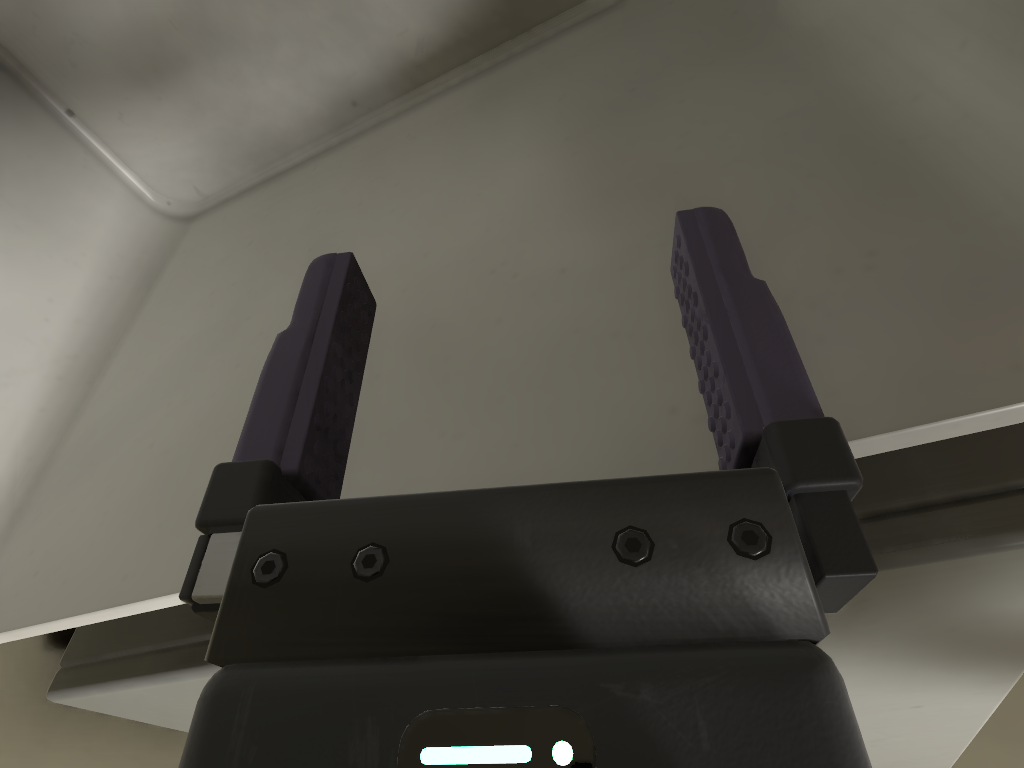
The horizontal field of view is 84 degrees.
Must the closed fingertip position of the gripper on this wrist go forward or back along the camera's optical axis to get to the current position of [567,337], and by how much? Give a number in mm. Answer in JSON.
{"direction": "forward", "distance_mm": 70}

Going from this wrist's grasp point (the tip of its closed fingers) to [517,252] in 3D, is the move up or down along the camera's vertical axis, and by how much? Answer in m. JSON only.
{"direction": "up", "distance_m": 0.027}

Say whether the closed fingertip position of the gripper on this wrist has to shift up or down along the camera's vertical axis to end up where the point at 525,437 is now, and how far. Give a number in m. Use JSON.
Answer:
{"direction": "down", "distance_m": 0.045}

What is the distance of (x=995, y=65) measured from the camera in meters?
0.166

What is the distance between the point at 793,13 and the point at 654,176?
0.105m

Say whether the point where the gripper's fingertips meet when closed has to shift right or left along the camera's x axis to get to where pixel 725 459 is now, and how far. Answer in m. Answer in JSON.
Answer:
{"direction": "right", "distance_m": 0.034}

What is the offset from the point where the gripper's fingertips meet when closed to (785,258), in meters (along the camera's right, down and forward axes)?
(0.085, -0.011, 0.050)

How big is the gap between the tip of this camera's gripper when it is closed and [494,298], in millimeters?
100

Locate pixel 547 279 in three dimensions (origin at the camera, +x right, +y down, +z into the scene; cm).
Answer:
(1.4, -4.0, 22.0)

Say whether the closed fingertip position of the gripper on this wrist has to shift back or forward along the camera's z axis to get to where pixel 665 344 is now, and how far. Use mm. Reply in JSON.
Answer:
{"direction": "forward", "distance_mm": 51}

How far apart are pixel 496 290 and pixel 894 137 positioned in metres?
0.145

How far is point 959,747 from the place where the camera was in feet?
1.638

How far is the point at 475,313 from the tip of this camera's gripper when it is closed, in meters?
0.100

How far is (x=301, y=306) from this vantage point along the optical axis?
0.115 meters

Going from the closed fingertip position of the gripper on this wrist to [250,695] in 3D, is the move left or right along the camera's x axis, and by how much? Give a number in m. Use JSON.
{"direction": "left", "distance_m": 0.029}

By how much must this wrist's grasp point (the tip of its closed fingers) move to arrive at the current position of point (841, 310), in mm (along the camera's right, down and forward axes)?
(92, 7, 31)

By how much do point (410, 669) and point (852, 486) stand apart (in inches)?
2.39

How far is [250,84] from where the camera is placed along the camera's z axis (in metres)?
0.369

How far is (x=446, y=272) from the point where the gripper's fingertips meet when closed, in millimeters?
129

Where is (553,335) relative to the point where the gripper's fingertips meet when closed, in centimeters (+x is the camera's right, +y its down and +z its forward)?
(1.4, 1.1, 7.4)
